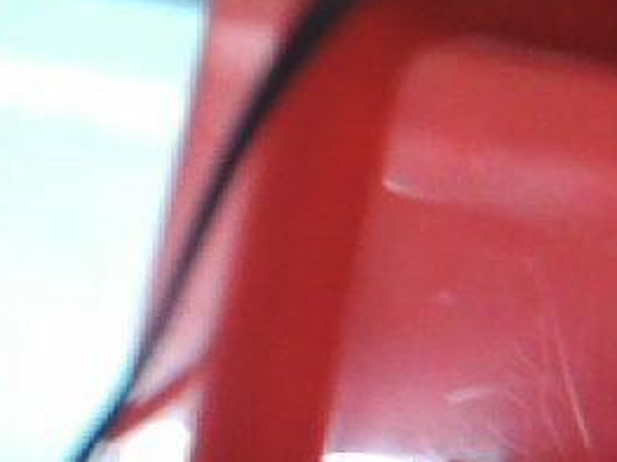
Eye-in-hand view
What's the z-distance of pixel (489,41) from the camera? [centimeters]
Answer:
19.2 centimeters.
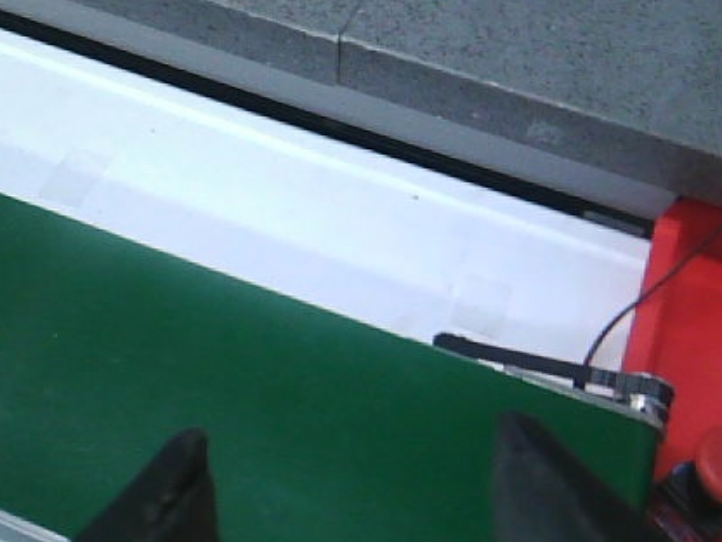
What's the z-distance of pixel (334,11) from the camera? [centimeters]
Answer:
51.2 centimeters.
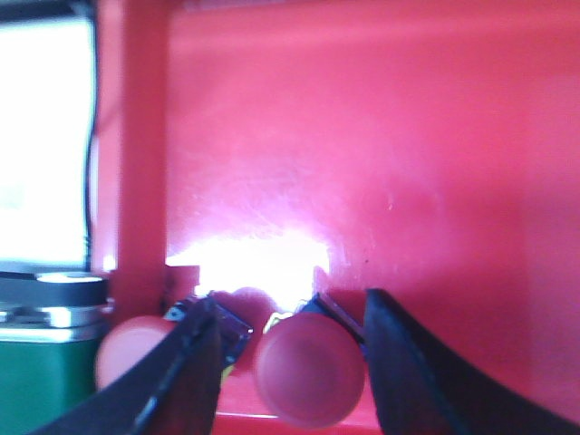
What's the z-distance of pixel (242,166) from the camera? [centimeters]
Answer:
24.3 centimeters.
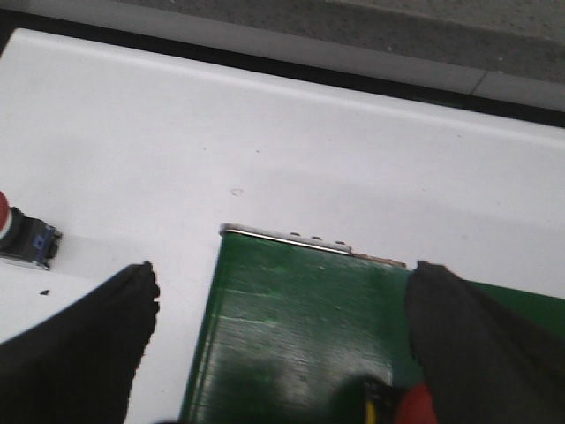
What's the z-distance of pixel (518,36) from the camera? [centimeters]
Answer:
29.2 centimeters.
